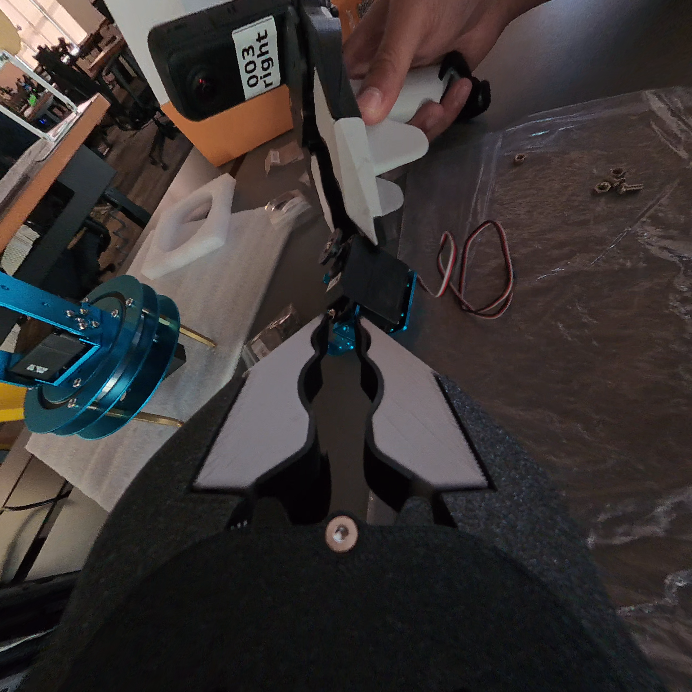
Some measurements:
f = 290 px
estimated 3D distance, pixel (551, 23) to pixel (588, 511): 36 cm
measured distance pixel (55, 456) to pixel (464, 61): 50 cm
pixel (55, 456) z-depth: 30 cm
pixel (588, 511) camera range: 12 cm
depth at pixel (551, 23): 24 cm
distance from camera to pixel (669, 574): 10 cm
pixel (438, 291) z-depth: 19 cm
